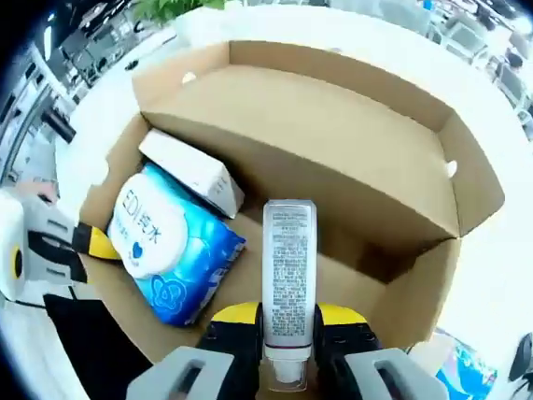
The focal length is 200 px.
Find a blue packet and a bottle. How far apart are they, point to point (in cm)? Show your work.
Blue packet: at (175, 249), depth ≈ 12.5 cm
Bottle: at (289, 219), depth ≈ 9.5 cm
Gap across the image ≈ 8.2 cm
Depth gap = 12.5 − 9.5 = 3.0 cm
Straight-line distance = √(gap across the image² + depth gap²) = √(8.2² + 3.0²) = 8.7 cm
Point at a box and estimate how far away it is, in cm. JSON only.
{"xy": [201, 172], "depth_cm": 13.5}
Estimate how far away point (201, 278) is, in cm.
13.4
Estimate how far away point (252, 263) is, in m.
0.178
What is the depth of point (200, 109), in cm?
12.8
